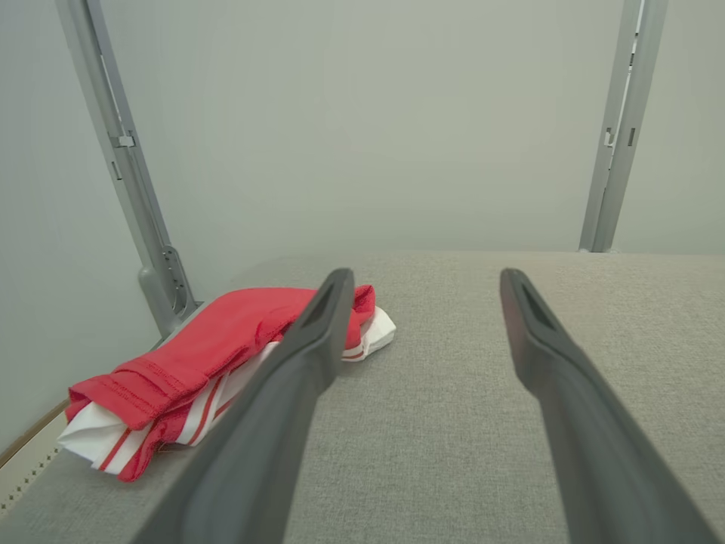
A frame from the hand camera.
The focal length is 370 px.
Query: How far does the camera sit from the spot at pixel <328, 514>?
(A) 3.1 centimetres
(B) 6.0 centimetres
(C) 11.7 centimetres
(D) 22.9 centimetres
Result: D
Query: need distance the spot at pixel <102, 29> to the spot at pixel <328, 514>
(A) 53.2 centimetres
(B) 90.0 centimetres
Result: B
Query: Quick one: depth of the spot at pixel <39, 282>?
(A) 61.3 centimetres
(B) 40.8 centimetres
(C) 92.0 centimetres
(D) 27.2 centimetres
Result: A
